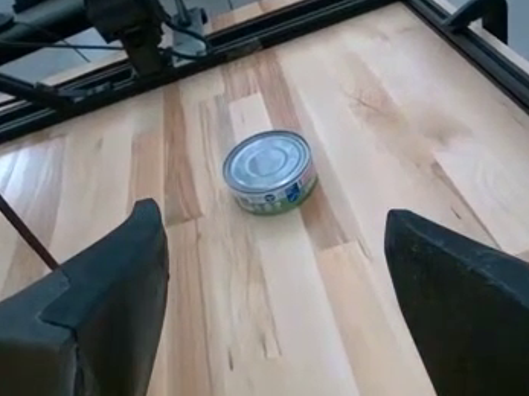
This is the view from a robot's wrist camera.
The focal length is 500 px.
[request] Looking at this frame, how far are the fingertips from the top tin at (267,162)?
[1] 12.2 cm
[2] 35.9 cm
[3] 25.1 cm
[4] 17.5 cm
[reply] 2
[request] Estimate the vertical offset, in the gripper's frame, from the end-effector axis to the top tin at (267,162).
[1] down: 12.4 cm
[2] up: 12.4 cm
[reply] 1
